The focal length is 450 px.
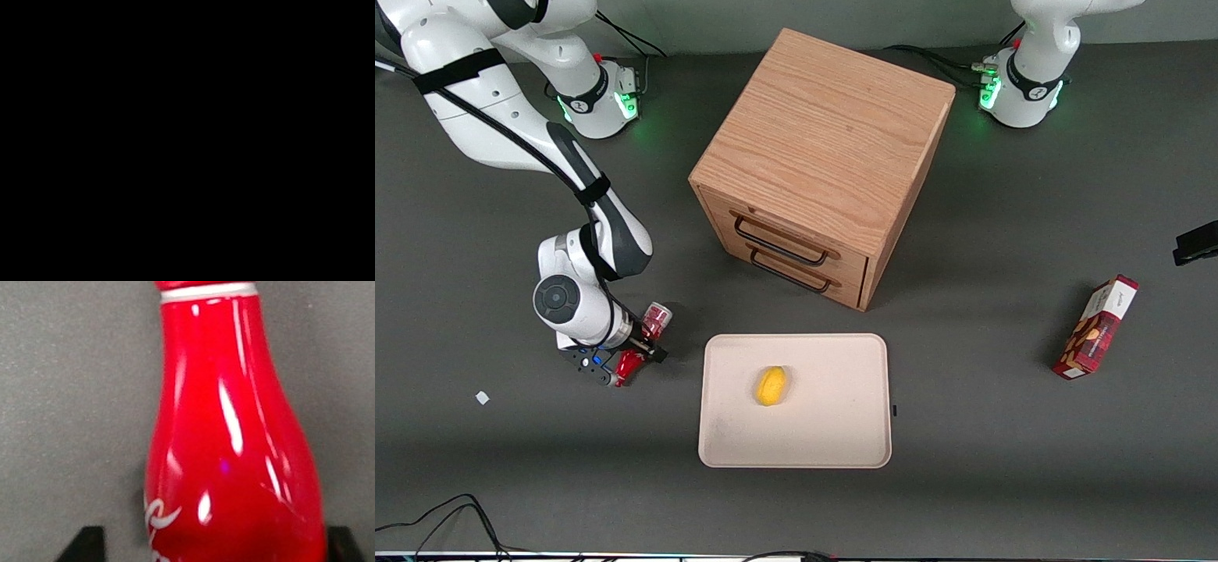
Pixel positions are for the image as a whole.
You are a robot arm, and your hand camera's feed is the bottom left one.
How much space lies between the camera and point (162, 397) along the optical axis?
0.122 meters

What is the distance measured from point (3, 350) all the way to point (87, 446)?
4.3cm

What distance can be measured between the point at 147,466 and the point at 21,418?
6.1 cm

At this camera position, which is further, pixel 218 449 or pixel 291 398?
pixel 291 398

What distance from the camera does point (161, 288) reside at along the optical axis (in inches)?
4.55

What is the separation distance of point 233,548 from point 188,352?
50 millimetres

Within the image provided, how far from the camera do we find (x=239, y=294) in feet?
0.363

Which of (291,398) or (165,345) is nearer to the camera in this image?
(165,345)

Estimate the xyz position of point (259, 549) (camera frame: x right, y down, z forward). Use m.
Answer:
(0.018, 0.032, 0.113)

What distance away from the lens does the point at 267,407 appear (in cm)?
11.5

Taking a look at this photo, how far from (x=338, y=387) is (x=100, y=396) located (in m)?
0.081

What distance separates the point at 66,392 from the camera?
15.9 centimetres

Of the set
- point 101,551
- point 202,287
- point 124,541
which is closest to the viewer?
point 202,287

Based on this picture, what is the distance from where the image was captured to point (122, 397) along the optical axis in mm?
157

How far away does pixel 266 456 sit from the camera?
0.112m

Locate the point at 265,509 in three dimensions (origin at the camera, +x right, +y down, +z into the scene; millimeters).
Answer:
(20, 22, 112)

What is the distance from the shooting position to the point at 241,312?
0.112 metres
